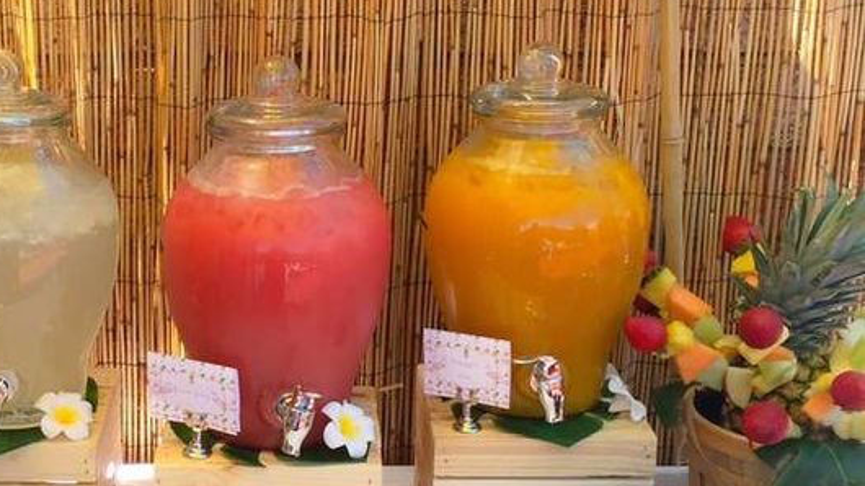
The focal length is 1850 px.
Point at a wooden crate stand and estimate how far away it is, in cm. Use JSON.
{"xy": [23, 485], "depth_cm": 179.7}
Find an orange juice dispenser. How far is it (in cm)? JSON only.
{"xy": [539, 232], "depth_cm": 177.5}
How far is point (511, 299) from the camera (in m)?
1.804
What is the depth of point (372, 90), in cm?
199.0
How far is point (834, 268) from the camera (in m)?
1.771
